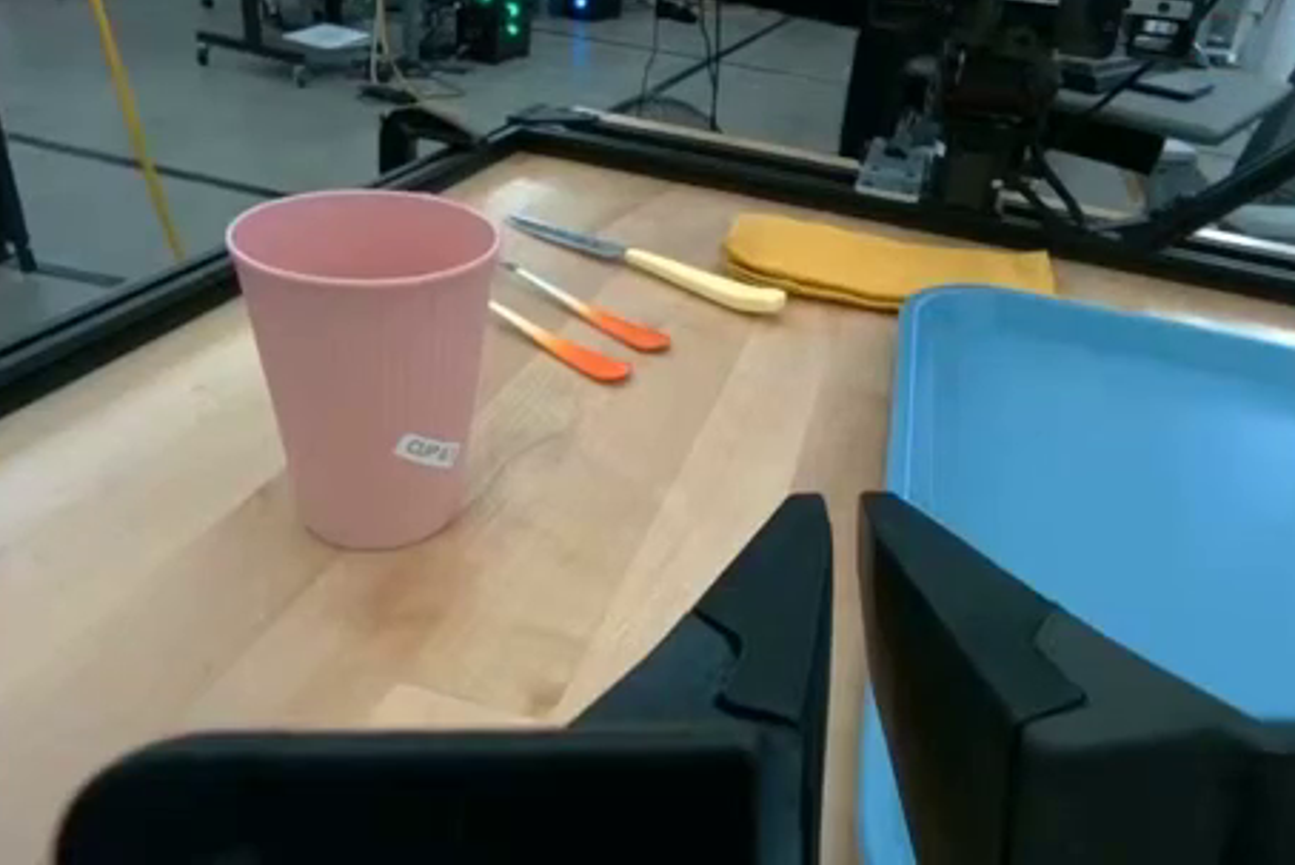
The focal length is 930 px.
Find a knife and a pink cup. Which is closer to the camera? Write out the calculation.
Knife: pixel (748, 298), depth ≈ 54.0 cm
Pink cup: pixel (380, 406), depth ≈ 29.4 cm
Comparison: 29.4 < 54.0
Closer to the camera: pink cup
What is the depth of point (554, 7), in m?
4.822
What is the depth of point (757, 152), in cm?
79.3
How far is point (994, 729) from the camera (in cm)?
6.2
